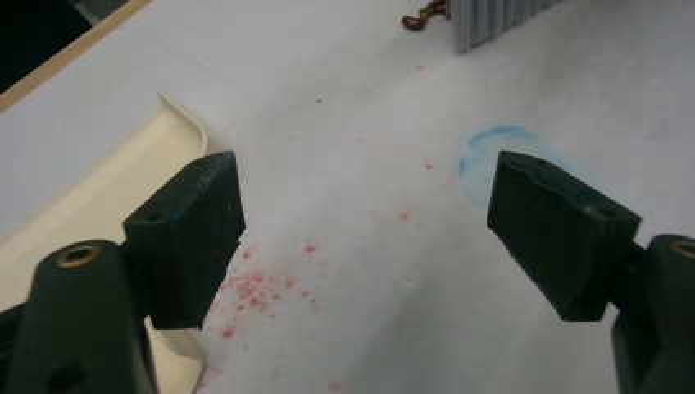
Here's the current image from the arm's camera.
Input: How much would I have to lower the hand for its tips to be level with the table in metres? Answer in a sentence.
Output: The tool tip's height over the table is 0.057 metres.
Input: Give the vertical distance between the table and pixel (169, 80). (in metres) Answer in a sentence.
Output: Relative to the table, the height of pixel (169, 80) is 0.000 metres.
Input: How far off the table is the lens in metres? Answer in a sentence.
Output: The camera is 0.144 metres above the table.
